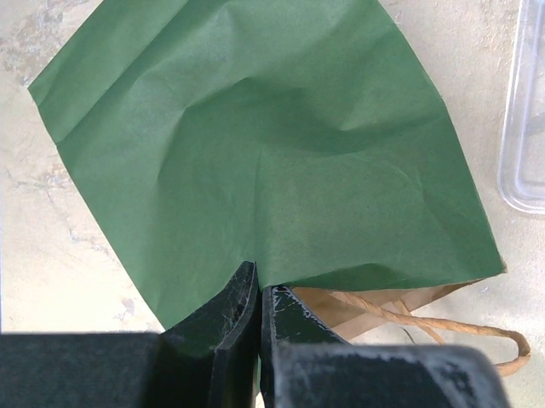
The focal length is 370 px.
The spot at (267, 194) appears at a camera distance of 15 cm.
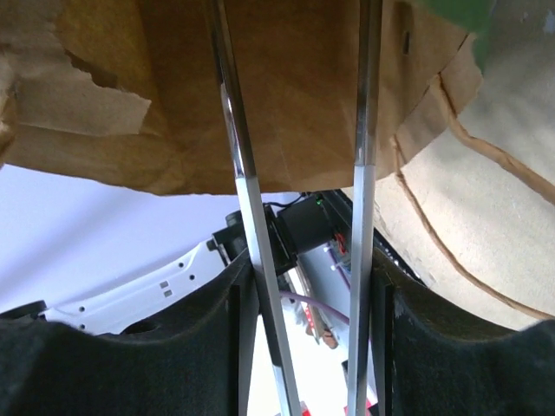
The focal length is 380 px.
The spot at (5, 87) appears at a camera distance of 11 cm.
